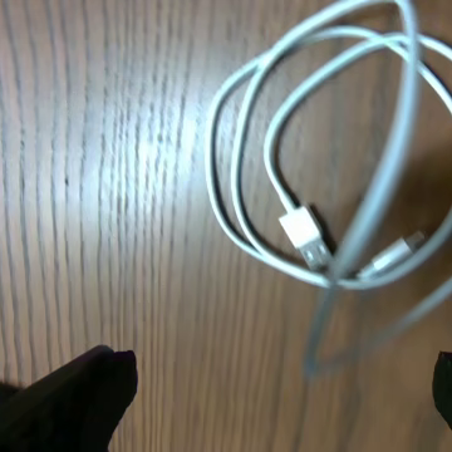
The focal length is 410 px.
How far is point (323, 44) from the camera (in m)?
0.153
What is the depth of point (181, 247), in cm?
19.2
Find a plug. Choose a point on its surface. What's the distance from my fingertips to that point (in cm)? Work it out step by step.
Where the fingertips would meet: pixel (282, 370), depth ≈ 9.5 cm
Plug: pixel (299, 224), depth ≈ 17.3 cm
Ahead = object depth − fingertip depth = 17.3 − 9.5 = 7.8 cm
Right of the fingertips ≈ 0.6 cm
Down from the fingertips ≈ -3.5 cm
Distance = √(ahead² + right² + down²) = √(7.8² + 0.6² + (-3.5)²) = 8.6 cm
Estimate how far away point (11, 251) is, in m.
0.215
